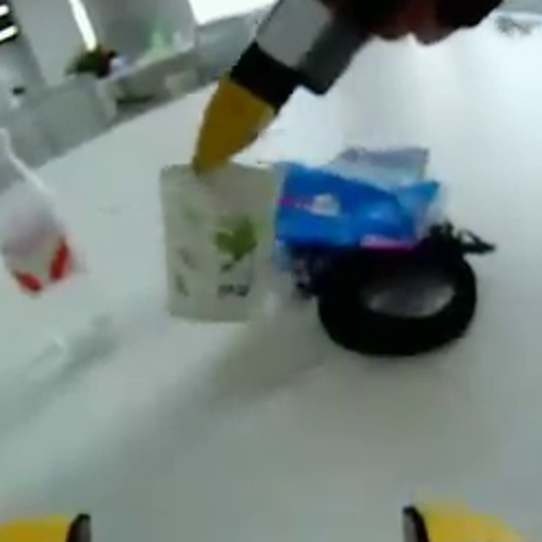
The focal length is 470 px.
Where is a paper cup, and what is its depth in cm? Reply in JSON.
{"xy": [219, 215], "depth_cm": 22.6}
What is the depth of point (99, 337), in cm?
34.9
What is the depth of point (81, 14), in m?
4.68
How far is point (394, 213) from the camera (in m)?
0.30
